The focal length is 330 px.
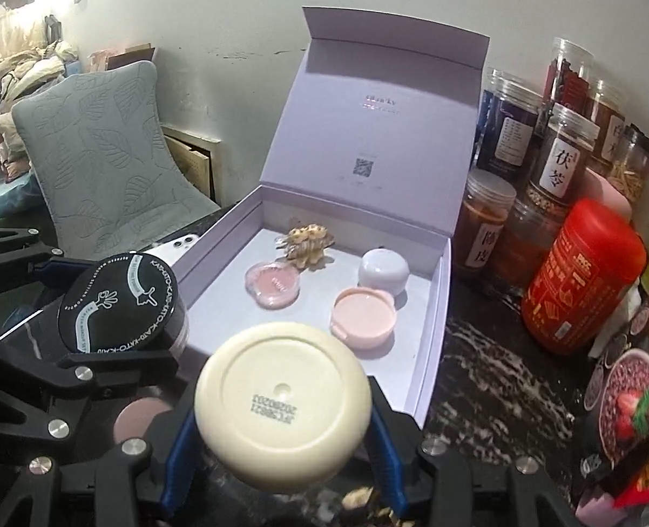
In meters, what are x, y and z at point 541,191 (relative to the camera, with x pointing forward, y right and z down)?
(0.307, 0.243, -0.085)

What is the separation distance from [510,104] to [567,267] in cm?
18.2

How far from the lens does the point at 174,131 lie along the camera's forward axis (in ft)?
3.231

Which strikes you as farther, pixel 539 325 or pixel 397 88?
pixel 397 88

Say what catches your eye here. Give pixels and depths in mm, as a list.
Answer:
- black marble table (501, 408): 248 mm
- grey cushioned chair (107, 176): 720 mm
- gold clip (372, 516): 147 mm
- cream jar (283, 410): 82 mm

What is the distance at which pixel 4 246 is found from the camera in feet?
0.374

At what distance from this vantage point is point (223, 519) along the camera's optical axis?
0.532 feet

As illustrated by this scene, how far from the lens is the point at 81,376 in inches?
3.46

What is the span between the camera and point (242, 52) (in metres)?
0.662

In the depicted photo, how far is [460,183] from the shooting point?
328 mm

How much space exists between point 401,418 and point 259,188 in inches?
12.92

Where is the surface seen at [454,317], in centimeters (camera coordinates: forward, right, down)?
(32.6, 13.7, 5.4)

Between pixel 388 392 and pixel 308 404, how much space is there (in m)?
0.187

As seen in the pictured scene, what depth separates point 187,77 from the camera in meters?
0.830

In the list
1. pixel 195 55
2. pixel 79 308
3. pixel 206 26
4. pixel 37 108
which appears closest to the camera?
pixel 79 308

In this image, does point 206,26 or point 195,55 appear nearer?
point 206,26

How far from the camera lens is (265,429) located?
78 mm

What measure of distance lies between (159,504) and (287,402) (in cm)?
4.4
